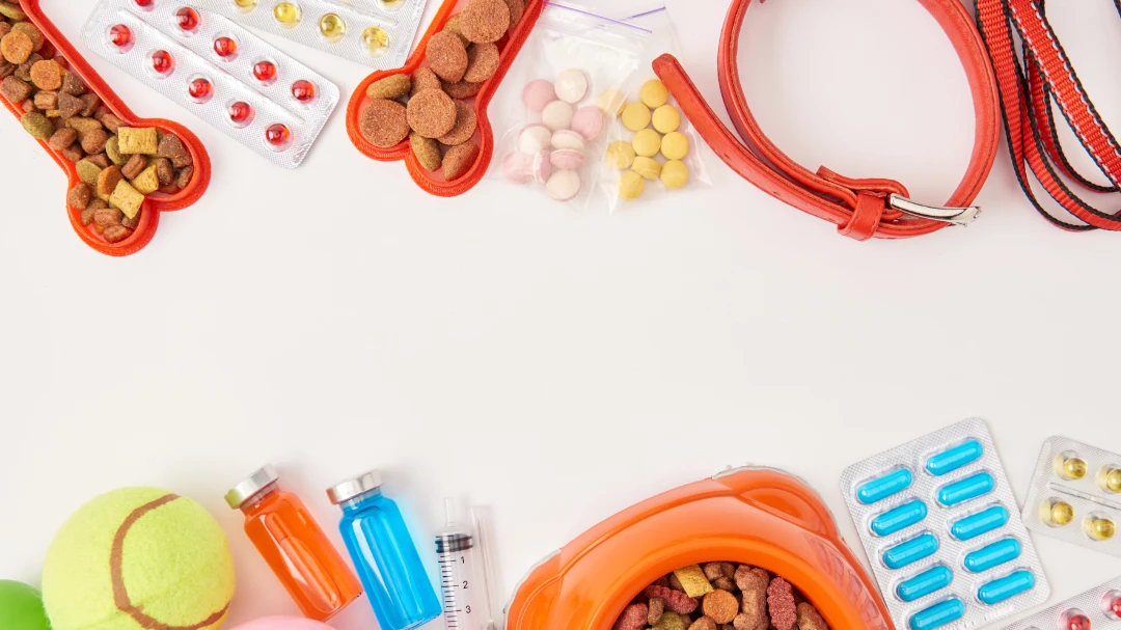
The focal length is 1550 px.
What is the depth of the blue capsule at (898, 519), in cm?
59.3
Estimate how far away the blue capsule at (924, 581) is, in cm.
59.1
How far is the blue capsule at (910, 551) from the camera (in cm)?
59.2
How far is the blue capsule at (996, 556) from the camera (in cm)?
59.3
